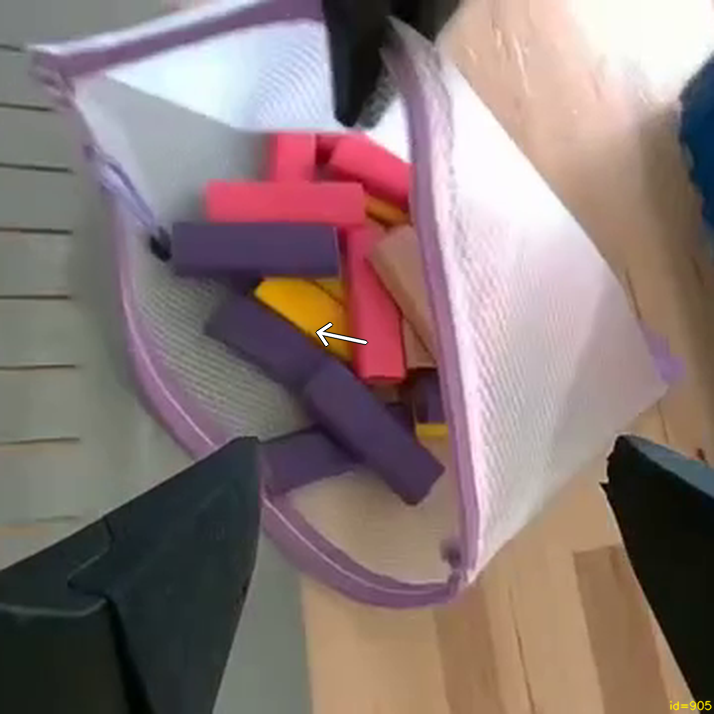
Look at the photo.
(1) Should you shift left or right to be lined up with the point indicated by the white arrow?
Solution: left
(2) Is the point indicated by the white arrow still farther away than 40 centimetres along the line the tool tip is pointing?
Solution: no
